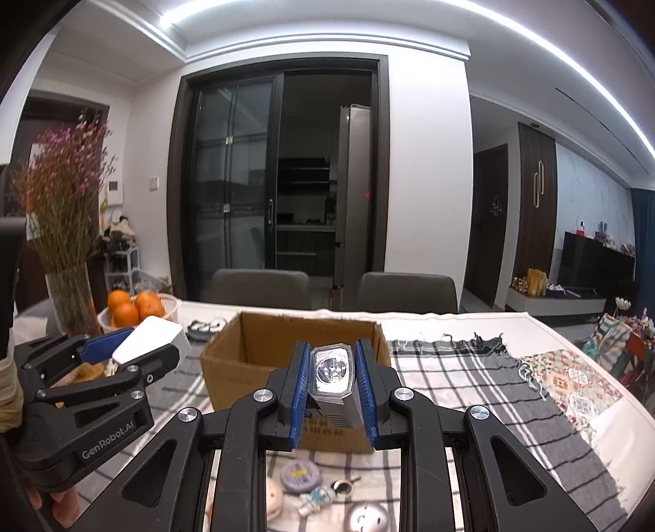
Question: Looking at this photo, what's the depth of the spot at column 353, row 222? Round it.
Answer: 1.7 metres

Question: How far does the spot at column 230, row 183 lie from the point of view of this shot? Round it.
Answer: 1.6 metres

Question: How far away does the spot at column 431, row 263 sit from the point where this was shot? Round it.
Answer: 1.6 metres

Question: whats closer to the camera the spot at column 522, row 396 or the spot at column 311, row 248
Answer: The spot at column 522, row 396

Question: Not the pixel distance, the real one: how far is the spot at column 353, row 222 from the spot at column 230, row 183? Round it.
Answer: 0.9 metres

